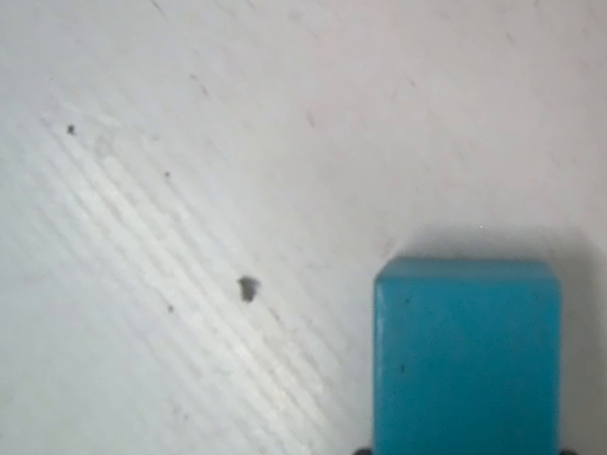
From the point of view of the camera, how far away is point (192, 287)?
106 millimetres

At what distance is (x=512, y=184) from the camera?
87 mm

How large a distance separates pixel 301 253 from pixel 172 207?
0.95 inches

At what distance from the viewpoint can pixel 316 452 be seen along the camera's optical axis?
0.10 meters

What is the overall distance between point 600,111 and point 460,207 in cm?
2.9

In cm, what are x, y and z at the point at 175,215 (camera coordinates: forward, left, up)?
(10.5, 2.1, 0.2)

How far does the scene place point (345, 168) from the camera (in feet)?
0.31

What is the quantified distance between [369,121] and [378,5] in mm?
19

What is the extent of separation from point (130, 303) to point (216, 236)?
19 mm

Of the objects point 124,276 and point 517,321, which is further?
point 124,276

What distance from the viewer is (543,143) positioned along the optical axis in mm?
85

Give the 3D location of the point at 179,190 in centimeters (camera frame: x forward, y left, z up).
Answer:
(10.4, 2.0, 0.7)

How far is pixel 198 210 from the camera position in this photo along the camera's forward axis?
0.339 ft

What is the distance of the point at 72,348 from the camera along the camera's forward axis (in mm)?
113

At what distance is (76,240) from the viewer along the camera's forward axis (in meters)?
0.11

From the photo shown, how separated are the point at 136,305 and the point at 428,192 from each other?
56 millimetres

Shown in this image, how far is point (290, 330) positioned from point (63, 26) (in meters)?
0.06

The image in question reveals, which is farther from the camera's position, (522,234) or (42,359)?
(42,359)

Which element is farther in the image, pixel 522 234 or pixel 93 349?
pixel 93 349

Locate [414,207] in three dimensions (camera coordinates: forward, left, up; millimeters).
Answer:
(93, -20, 3)

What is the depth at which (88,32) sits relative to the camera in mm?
104
